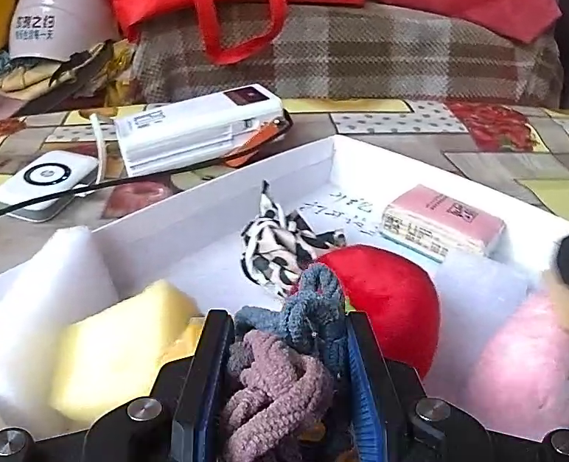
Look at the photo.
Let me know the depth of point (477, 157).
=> 0.446 m.
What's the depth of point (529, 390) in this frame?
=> 0.136 m.
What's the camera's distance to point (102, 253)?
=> 0.221 m.
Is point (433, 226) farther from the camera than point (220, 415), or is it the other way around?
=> Point (433, 226).
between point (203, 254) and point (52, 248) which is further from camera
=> Point (203, 254).
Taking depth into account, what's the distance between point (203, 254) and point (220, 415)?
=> 0.191 m.
